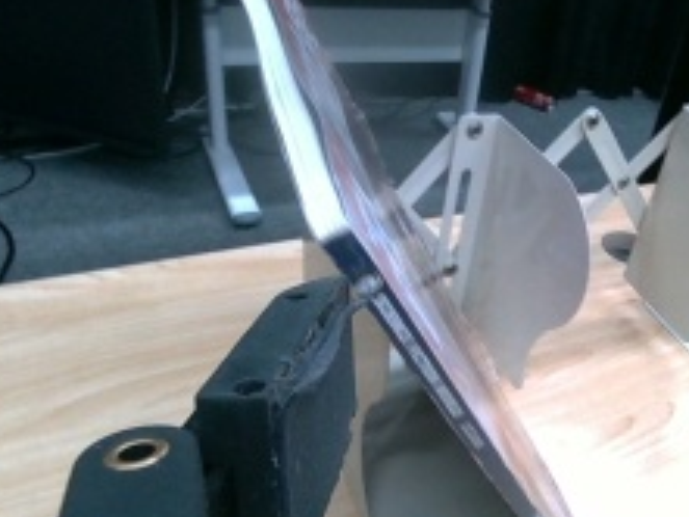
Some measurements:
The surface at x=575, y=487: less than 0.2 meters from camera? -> nope
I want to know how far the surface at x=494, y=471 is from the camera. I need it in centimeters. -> 17.8 centimeters
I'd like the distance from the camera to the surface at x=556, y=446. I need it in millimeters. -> 362 millimeters
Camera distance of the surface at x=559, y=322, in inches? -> 12.6 inches
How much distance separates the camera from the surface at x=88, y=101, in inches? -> 66.8 inches
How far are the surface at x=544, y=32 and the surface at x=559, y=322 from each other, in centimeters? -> 224.0 centimeters
